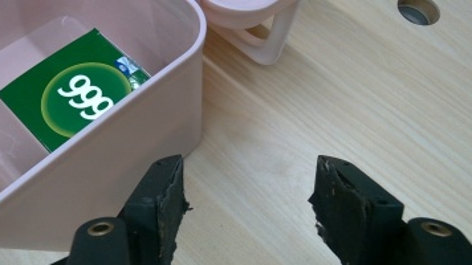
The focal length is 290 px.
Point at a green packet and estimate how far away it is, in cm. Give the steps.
Position in the image: (76, 84)
Edges: (23, 123), (120, 51)
Size in pixels = sqrt((120 - 23)^2 + (123 - 51)^2) = 121 px
Real size ≈ 7.3 cm
Distance from the camera = focal length * real size / size in pixels = 290 * 7.3 / 121 = 17.5 cm
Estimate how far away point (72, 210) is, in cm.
15.4
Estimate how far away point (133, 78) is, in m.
0.18
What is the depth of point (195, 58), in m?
0.14
